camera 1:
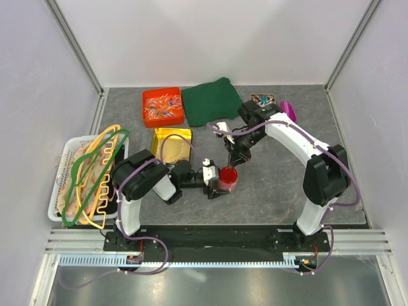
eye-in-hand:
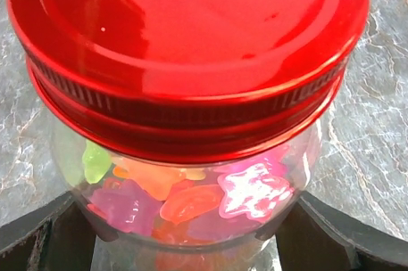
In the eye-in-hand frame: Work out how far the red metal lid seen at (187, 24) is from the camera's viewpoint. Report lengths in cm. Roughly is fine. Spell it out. five centimetres
